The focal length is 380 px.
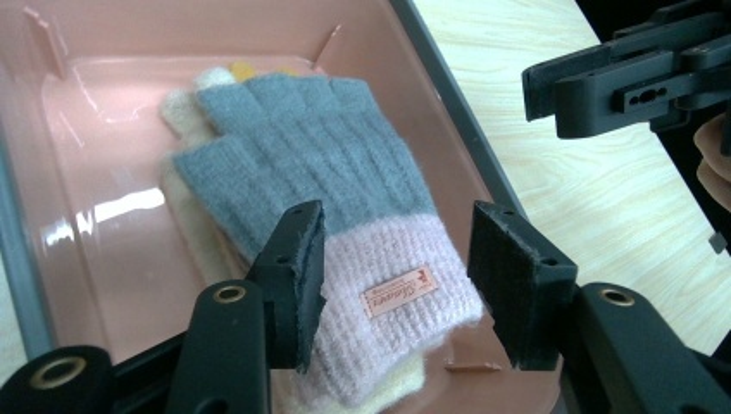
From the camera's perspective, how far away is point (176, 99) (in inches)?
7.98

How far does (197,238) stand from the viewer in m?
0.19

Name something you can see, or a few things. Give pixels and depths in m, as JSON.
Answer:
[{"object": "pink bin", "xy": [106, 104], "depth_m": 0.199}, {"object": "small label", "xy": [397, 290], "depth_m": 0.144}, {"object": "cream glove", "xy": [195, 218], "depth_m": 0.183}]

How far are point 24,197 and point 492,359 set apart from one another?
0.22 meters

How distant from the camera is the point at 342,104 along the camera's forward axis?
0.672 feet

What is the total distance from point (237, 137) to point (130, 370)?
0.12 metres

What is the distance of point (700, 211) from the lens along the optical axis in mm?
536

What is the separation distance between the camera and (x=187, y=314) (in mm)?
183

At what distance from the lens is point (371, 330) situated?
134 mm

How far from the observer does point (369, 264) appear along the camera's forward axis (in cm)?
14.5

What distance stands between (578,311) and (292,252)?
0.06 metres

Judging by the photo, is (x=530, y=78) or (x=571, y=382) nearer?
(x=571, y=382)

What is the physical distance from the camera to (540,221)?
1.140 ft

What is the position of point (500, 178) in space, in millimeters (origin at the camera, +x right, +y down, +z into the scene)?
(71, -15, 197)

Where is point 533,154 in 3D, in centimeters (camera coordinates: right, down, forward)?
(17.3, -5.5, 38.6)

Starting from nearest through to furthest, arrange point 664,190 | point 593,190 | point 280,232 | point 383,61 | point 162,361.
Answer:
point 162,361, point 280,232, point 383,61, point 593,190, point 664,190

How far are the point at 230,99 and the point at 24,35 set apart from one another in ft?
0.30

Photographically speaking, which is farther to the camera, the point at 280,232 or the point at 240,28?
the point at 240,28
